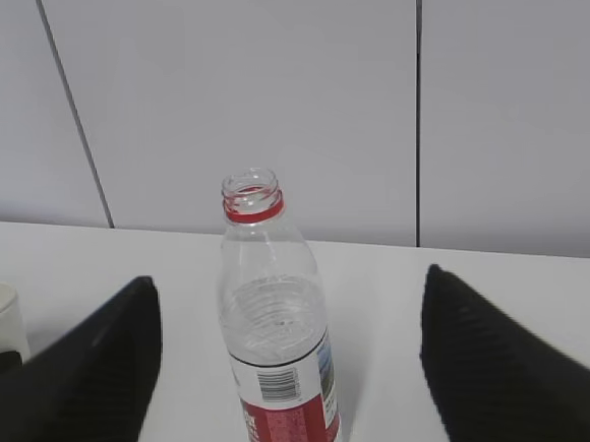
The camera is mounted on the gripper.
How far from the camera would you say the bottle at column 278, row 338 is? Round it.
28 cm
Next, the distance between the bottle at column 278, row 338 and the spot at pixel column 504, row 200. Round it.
34 cm
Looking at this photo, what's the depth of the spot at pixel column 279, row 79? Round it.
51 cm
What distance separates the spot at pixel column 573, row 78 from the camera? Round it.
44 cm
